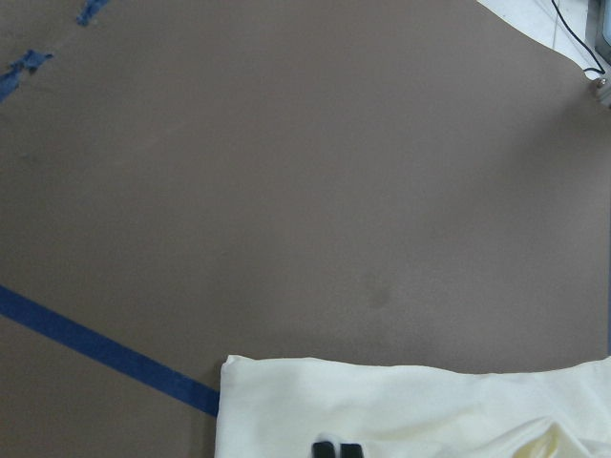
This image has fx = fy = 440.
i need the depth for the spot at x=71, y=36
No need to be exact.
0.24 m, roughly.
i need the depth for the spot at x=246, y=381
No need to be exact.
0.20 m, roughly.
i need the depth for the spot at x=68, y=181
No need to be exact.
0.21 m, roughly.
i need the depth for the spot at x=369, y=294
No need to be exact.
0.25 m, roughly.
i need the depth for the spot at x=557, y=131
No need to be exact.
0.38 m, roughly.
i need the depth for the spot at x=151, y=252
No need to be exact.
0.21 m, roughly.
